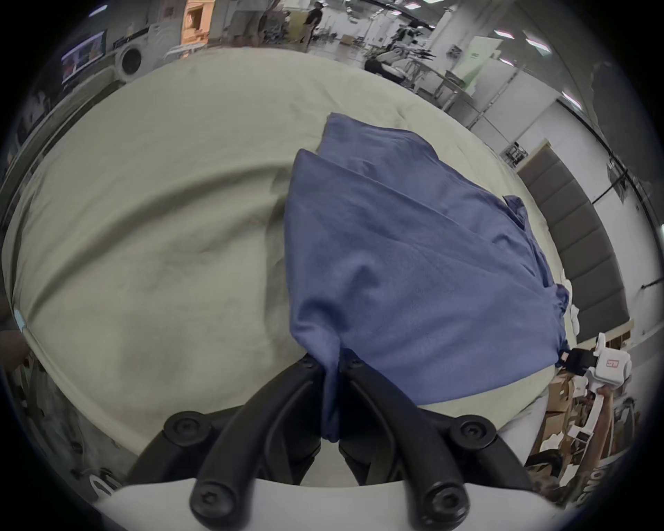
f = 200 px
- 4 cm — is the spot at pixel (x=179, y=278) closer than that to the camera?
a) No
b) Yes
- a
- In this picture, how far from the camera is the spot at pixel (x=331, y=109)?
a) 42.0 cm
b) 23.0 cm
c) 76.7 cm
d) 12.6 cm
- b
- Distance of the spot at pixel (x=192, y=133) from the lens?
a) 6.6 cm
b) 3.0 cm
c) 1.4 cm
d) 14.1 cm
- d
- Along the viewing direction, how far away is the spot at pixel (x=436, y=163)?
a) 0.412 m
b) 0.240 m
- b
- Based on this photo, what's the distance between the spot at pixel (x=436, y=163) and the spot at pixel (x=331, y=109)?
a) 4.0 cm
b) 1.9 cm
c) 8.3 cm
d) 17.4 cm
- d
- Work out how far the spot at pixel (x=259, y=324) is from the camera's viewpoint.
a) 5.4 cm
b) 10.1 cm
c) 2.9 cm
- b
